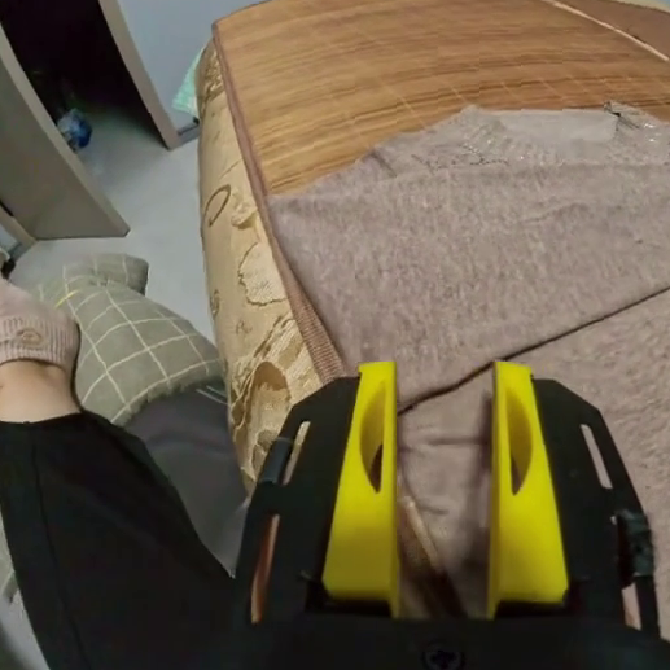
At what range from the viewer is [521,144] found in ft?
1.108

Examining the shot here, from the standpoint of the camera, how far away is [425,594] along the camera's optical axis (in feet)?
0.579

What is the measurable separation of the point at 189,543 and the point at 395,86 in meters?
0.571

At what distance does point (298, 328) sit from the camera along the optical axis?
0.927ft

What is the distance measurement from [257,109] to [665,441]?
1.998 feet

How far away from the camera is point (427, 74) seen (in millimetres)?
457

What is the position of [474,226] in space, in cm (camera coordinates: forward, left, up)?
(28.3, -11.2, 9.3)

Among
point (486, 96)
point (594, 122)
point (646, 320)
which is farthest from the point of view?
point (486, 96)

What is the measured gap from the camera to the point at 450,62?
1.549ft

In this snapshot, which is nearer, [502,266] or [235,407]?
[502,266]

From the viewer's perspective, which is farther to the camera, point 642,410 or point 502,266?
point 502,266

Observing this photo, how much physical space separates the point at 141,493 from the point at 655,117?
0.770 m

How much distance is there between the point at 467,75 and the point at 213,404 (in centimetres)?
58.1

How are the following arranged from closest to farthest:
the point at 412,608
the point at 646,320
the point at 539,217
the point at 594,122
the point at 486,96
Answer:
1. the point at 412,608
2. the point at 646,320
3. the point at 539,217
4. the point at 594,122
5. the point at 486,96

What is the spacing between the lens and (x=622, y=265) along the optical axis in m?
0.240

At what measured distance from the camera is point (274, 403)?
27.2cm

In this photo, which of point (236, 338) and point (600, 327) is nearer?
point (600, 327)

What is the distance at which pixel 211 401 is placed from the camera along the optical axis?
48.2 centimetres

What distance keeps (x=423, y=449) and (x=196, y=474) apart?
41.8cm

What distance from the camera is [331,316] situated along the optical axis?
0.254 meters

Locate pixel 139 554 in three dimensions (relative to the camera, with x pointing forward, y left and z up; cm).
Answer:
(21.7, 14.9, -14.4)

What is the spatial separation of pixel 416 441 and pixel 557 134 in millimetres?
388

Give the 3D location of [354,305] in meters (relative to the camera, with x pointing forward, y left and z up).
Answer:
(0.257, -0.013, 0.021)
